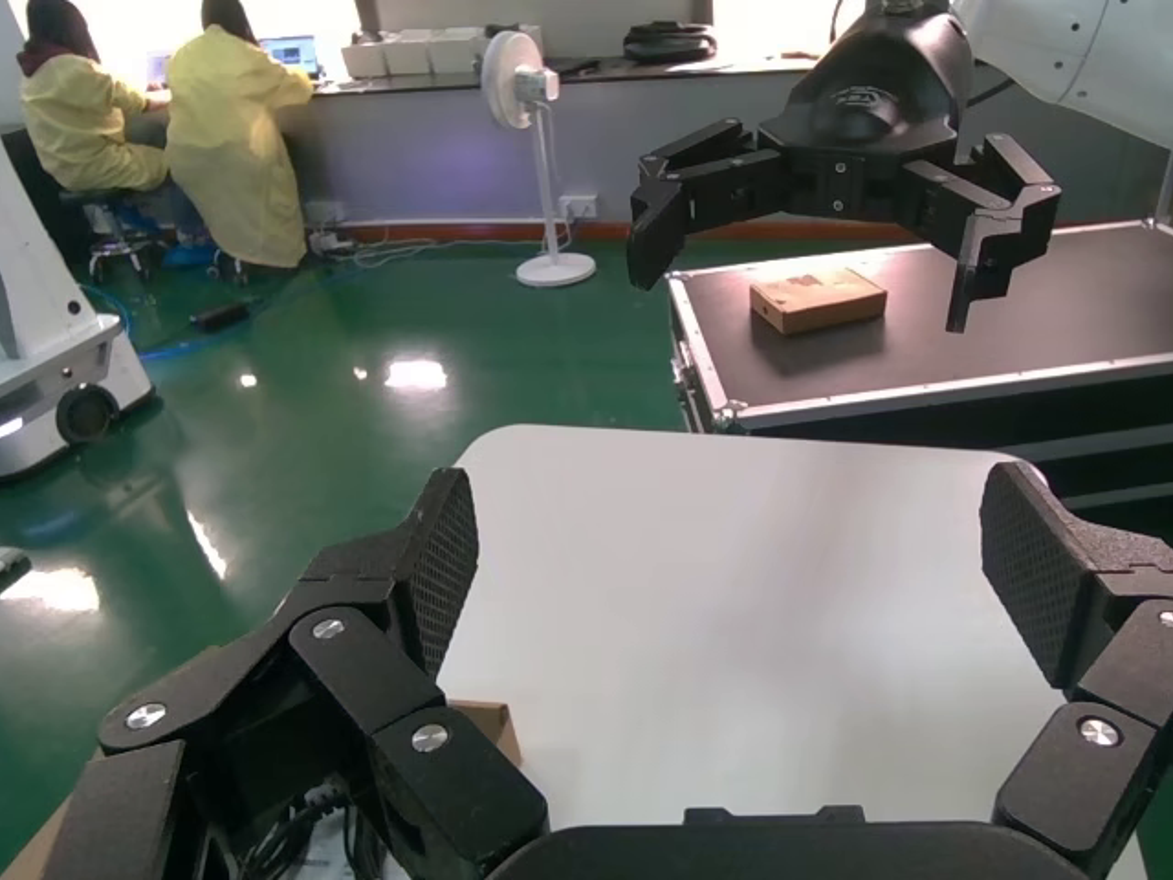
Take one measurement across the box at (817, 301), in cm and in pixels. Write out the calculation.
True size ≈ 27.5 cm
Opposite edges: (754, 311), (883, 291)
Size in pixels = √((883 − 754)² + (311 − 291)²) = 131 px
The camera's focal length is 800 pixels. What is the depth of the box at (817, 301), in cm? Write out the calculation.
Depth = focal length × true size ÷ size in pixels = 800 × 27.5 ÷ 131 = 167.9 cm
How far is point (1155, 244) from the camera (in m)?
2.075
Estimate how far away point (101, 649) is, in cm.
169.0
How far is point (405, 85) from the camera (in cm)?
349.7
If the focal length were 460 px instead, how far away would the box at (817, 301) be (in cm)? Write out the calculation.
Depth = focal length × true size ÷ size in pixels = 460 × 27.5 ÷ 131 = 96.6 cm
